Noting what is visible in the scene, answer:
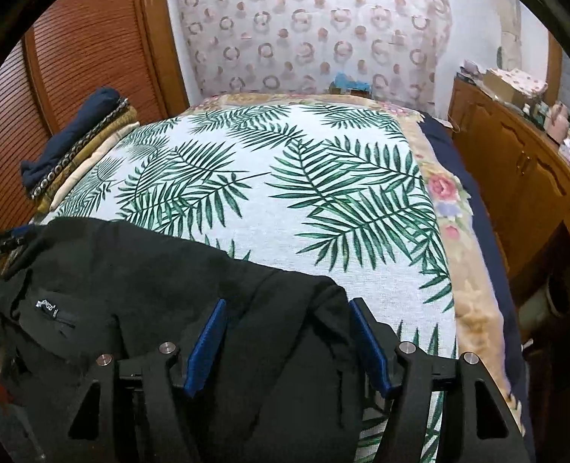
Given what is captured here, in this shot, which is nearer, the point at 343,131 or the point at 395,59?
the point at 343,131

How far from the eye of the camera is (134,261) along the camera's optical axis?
16.9cm

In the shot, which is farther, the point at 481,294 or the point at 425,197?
the point at 481,294

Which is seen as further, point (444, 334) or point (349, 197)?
point (349, 197)

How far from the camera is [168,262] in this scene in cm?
16.3

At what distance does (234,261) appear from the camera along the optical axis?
16.5cm

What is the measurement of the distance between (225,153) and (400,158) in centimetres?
21.2

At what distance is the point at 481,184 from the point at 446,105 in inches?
34.86

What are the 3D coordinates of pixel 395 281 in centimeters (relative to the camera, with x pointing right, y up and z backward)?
(7.5, -3.3, -14.7)

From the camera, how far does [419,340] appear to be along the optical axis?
117 millimetres

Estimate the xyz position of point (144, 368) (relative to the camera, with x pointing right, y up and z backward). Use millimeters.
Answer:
(-48, -46, -61)

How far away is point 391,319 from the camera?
130 millimetres

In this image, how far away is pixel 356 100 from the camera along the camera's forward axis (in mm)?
1213

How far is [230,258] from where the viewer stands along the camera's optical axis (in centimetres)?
16.8

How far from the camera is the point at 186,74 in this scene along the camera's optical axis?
189.3 centimetres

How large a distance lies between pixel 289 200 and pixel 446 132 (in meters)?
1.243

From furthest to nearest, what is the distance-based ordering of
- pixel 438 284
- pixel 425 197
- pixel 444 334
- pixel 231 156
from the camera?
1. pixel 231 156
2. pixel 425 197
3. pixel 438 284
4. pixel 444 334

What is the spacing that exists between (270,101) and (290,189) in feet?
4.148

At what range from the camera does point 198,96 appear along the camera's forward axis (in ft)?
6.861

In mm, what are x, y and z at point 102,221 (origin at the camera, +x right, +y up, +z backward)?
(-198, 15, -202)

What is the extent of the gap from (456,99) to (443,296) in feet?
7.115

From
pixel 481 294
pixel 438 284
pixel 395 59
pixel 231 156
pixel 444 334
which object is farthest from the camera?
pixel 395 59

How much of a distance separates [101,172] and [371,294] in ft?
1.464
